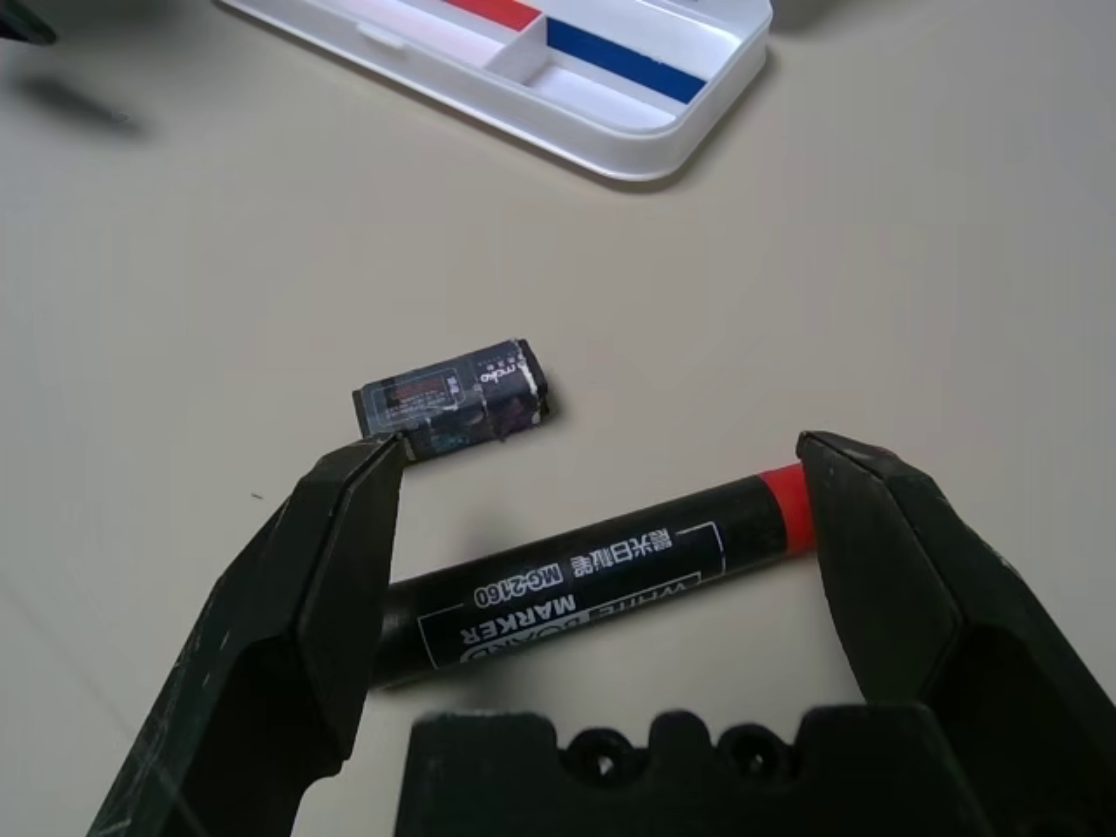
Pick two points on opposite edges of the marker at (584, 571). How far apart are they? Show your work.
Actual span ≈ 1.8 cm
Opposite edges: (572, 531), (599, 621)
Span in pixels = √((599 − 572)² + (621 − 531)²) = 94 px
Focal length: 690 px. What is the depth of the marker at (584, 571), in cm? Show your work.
Distance = focal length × actual span ÷ span in pixels = 690 × 1.8 ÷ 94 = 13.2 cm
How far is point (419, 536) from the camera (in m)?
0.153
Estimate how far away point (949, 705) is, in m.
0.082
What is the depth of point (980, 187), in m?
0.200
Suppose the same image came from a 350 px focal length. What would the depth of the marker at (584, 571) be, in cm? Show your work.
Distance = focal length × actual span ÷ span in pixels = 350 × 1.8 ÷ 94 = 6.7 cm
